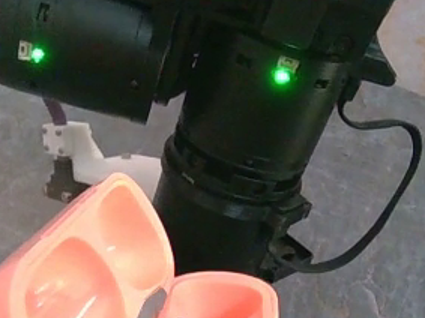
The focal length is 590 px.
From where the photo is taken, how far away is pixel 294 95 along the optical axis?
0.688 feet

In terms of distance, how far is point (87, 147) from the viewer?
0.313 m

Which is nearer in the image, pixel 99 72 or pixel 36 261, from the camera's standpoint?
pixel 36 261

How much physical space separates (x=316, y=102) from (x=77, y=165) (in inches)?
5.75

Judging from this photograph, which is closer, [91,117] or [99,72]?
[99,72]

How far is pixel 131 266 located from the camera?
98mm

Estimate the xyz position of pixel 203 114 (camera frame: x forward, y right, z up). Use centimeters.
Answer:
(22.4, -0.4, 1.6)

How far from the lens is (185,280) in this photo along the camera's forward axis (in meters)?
0.105

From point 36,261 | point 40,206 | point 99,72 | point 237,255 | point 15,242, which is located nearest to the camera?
point 36,261

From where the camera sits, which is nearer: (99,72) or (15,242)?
(99,72)

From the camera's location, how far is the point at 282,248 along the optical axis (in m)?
0.287

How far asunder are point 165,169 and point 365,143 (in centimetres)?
35.2

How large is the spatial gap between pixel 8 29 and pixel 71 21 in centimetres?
2.2

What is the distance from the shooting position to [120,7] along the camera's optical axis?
20.5 centimetres

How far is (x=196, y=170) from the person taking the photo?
0.234 meters

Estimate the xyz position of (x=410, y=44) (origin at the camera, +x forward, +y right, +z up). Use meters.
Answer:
(0.690, 0.220, 0.126)

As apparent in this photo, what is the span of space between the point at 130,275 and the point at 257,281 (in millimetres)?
25

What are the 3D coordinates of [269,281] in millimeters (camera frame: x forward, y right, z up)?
(274, 27, -57)

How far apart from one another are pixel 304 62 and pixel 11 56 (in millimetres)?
100

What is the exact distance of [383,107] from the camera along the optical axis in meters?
0.619

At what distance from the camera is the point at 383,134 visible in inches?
22.70

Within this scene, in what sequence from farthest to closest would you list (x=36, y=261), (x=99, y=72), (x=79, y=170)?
(x=79, y=170) > (x=99, y=72) > (x=36, y=261)

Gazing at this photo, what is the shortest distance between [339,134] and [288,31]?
39.2cm
